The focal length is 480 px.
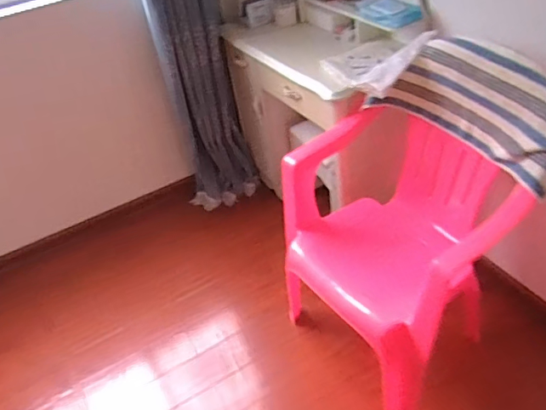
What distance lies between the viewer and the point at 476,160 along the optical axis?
1225 millimetres

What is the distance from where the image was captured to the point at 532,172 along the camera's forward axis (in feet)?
3.534

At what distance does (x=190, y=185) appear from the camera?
217.5 cm

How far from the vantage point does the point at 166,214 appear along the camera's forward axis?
2219 mm

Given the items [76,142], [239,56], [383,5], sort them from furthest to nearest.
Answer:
[76,142], [239,56], [383,5]

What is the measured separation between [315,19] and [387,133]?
53.8 cm

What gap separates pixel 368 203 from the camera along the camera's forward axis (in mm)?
1510

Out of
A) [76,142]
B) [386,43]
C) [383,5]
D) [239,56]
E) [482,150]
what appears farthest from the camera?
[76,142]

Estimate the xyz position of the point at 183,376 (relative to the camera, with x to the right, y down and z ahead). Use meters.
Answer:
(-0.302, 0.577, 1.628)

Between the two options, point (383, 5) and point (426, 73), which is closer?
point (426, 73)

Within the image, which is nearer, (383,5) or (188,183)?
(383,5)

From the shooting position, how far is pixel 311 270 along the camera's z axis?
4.428 feet

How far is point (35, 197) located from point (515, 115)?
1787mm

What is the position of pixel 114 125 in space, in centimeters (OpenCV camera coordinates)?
(-67.6, -34.0, 204.4)

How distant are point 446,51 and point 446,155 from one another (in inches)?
10.85

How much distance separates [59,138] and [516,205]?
170.7cm

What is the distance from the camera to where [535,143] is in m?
1.079

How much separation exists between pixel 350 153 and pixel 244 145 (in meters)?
0.693

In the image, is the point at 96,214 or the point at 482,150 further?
the point at 96,214

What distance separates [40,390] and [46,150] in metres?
0.923

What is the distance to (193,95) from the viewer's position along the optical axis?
6.027 feet

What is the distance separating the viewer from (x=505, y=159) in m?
1.142

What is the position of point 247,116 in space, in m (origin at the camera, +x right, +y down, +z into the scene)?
(-0.103, -0.363, 1.971)
